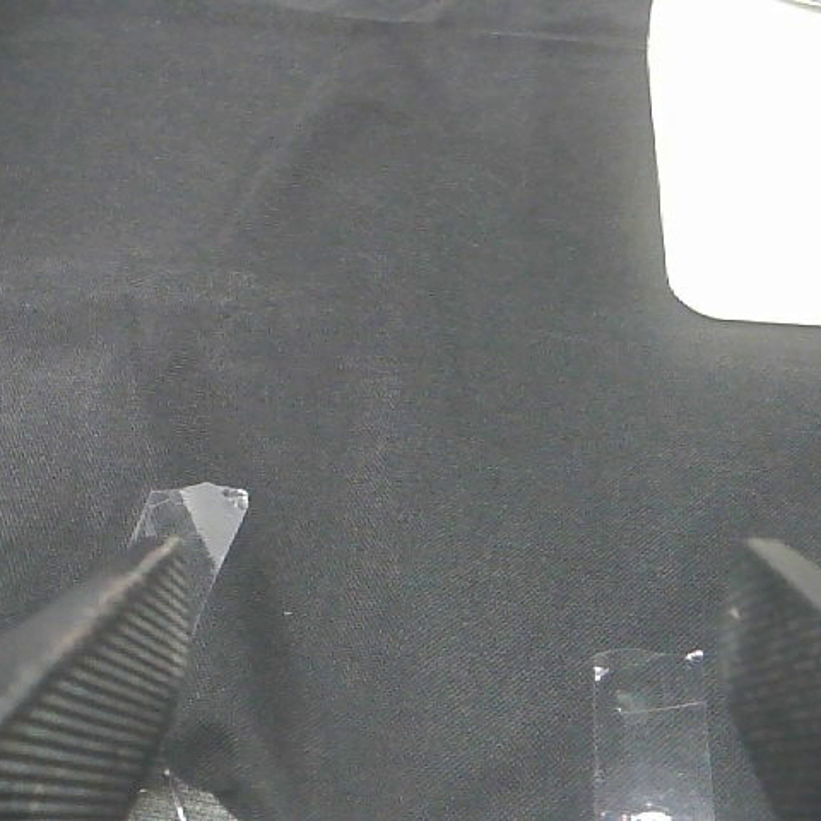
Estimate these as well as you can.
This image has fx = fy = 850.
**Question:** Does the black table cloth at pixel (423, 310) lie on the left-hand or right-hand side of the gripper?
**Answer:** Left, I think.

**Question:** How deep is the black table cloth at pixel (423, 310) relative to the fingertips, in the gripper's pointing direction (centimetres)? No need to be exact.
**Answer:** Still 38 centimetres.

